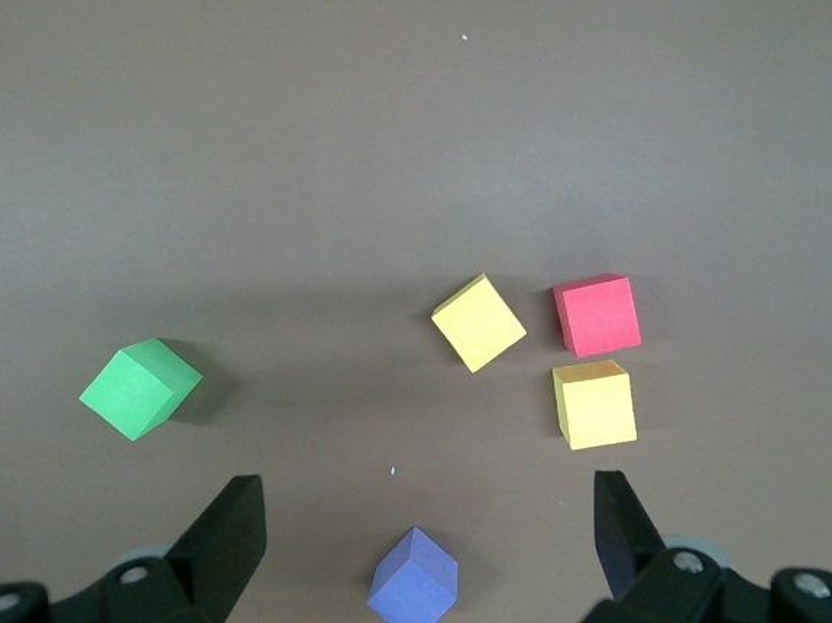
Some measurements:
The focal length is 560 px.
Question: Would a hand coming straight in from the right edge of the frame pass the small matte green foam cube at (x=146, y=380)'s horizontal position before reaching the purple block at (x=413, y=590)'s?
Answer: no

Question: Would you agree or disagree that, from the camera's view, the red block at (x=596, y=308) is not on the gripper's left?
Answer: agree

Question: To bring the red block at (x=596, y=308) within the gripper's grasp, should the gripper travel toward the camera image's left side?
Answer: no

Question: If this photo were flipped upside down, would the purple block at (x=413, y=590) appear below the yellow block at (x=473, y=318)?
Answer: no

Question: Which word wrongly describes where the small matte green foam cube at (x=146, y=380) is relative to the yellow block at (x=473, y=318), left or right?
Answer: right

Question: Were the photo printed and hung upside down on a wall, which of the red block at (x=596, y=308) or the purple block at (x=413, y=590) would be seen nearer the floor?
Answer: the red block

